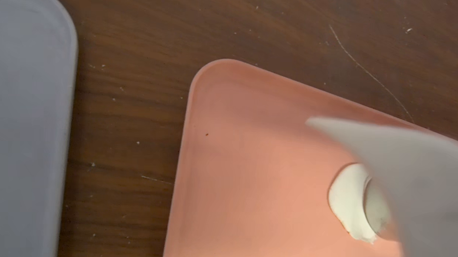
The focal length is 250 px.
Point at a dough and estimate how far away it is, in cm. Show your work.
Pixel: (348, 196)
Edge pixels: (338, 174), (378, 235)
Size in the image = √((378 - 338)² + (235 - 174)²) = 73 px
Actual size ≈ 7.0 cm
Distance = focal length · actual size / size in the image = 250 · 7.0 / 73 = 24.0 cm
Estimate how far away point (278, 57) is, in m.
0.234
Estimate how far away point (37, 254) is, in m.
0.140
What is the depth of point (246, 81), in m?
0.214
